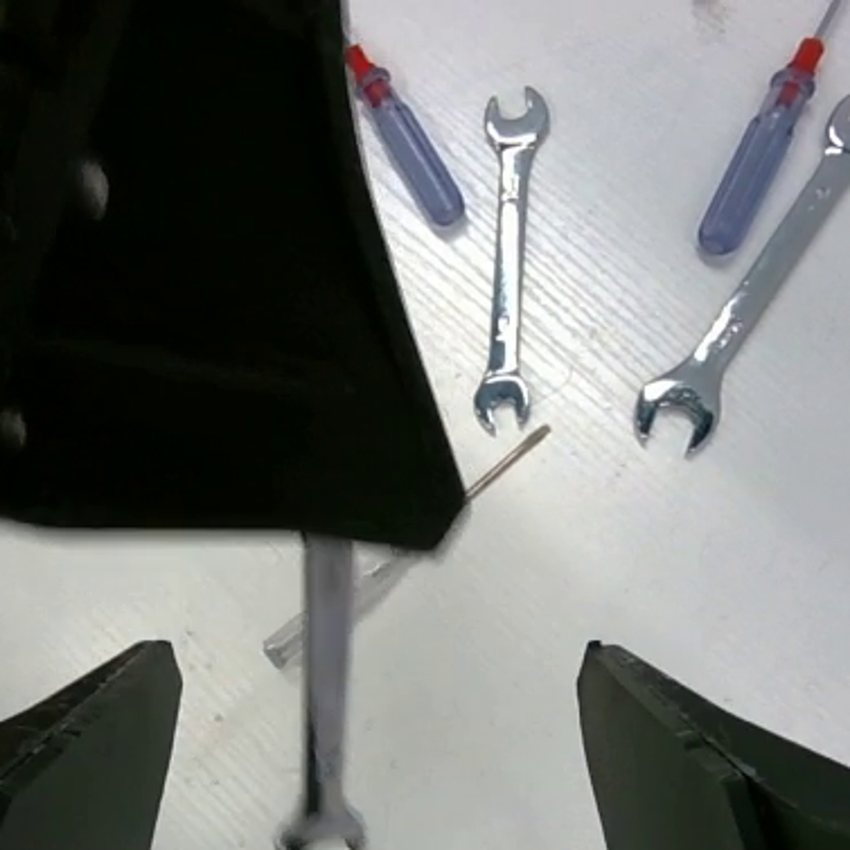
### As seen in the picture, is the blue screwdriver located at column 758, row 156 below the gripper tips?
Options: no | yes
no

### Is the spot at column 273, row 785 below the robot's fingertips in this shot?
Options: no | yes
yes

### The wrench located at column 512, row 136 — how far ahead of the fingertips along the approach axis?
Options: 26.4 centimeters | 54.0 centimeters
26.4 centimeters

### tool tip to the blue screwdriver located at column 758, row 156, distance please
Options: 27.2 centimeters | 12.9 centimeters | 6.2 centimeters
27.2 centimeters

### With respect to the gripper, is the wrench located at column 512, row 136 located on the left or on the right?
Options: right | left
right

